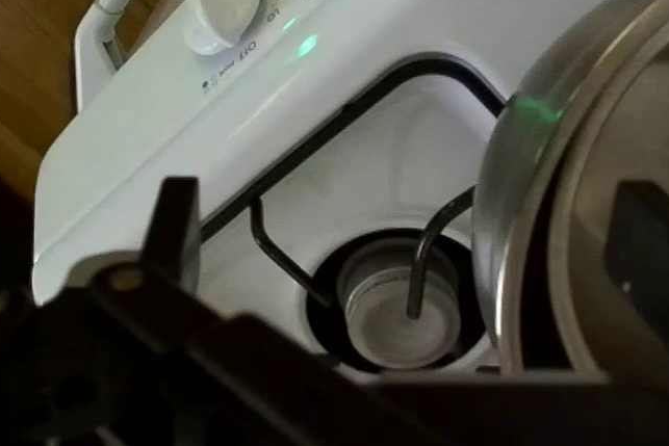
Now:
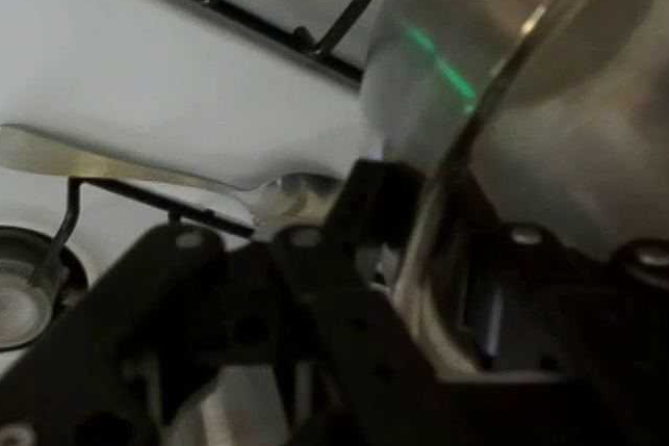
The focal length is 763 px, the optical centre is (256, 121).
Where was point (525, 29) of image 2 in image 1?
moved
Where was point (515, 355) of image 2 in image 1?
on the gripper
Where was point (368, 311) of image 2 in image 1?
on the gripper
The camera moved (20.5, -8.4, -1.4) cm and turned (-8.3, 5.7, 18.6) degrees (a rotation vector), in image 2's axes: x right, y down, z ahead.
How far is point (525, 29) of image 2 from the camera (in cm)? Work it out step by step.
Match in image 1: it moved, so can't triangulate
Depth by eye ≈ 12.0 cm
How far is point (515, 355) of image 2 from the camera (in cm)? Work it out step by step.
Match in image 1: it moves with the camera, so can't triangulate
Depth by eye ≈ 10.8 cm
